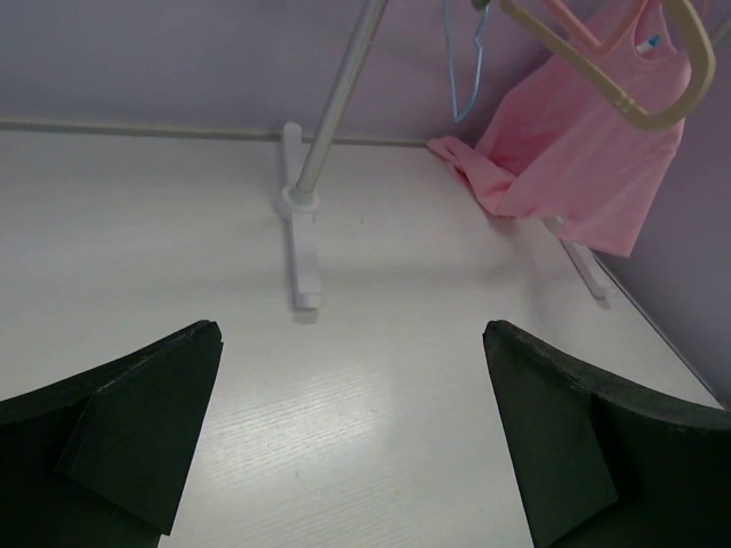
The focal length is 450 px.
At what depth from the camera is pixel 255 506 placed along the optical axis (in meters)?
0.379

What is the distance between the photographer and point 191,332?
0.129 m

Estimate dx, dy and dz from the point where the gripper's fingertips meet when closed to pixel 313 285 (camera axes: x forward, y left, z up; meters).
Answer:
(0.386, 0.060, 0.010)

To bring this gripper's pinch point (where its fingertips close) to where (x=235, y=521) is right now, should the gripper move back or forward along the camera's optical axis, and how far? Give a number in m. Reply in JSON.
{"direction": "forward", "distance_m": 0.218}

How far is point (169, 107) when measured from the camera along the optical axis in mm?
654

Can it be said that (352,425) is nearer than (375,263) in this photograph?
Yes

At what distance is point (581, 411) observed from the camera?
8.4cm

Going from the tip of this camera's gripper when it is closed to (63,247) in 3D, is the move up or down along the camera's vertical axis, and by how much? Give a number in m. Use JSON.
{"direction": "up", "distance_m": 0.052}

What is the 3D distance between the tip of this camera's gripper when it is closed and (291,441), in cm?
31.7

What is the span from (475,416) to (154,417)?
46.7cm

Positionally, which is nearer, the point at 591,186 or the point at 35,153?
the point at 35,153

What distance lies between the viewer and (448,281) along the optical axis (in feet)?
2.153

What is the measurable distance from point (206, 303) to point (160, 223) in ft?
0.424

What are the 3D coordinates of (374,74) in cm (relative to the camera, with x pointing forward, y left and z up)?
(75.6, -0.9, 35.0)

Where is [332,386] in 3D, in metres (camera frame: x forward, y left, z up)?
(0.480, 0.039, -0.114)

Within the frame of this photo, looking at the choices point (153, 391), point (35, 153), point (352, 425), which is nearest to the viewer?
point (153, 391)

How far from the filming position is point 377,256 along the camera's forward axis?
2.091 feet

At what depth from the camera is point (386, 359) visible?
20.76 inches

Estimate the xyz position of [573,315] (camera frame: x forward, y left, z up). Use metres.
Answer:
(0.711, -0.328, -0.056)

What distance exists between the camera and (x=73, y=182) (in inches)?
20.91

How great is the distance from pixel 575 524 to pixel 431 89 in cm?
85.2

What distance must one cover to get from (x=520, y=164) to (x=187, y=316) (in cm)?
67.4

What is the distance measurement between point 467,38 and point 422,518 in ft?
2.467

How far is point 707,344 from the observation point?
2.472ft

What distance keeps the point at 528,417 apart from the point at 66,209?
56.0 centimetres

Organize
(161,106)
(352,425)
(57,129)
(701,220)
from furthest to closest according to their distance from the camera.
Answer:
(701,220)
(161,106)
(57,129)
(352,425)

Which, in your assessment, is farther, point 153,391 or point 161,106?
point 161,106
